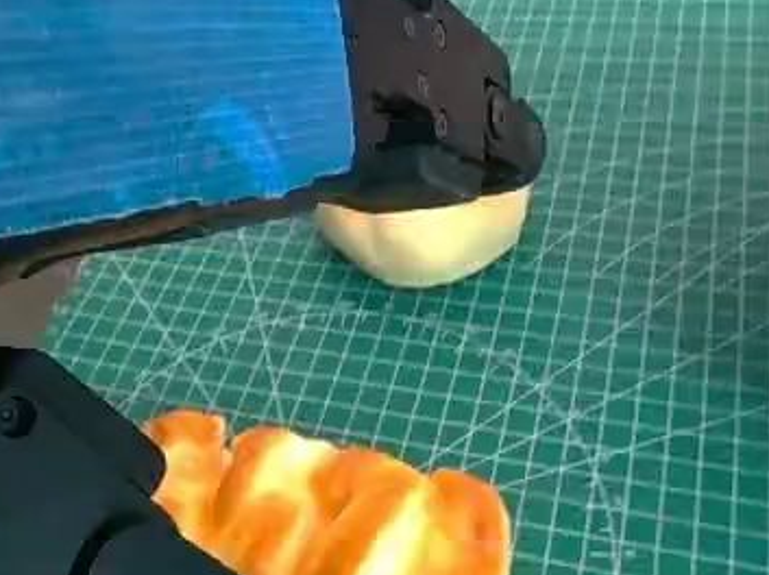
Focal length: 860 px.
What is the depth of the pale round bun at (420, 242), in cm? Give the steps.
Actual size ≈ 6.3 cm
Opposite edges: (336, 249), (519, 234)
Apparent size = sqrt((519 - 336)^2 + (249 - 234)^2) = 184 px
Depth = focal length * actual size / apparent size = 860 * 6.3 / 184 = 29.4 cm
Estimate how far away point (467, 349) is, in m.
0.282
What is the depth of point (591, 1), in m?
0.390
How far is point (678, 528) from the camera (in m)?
0.235
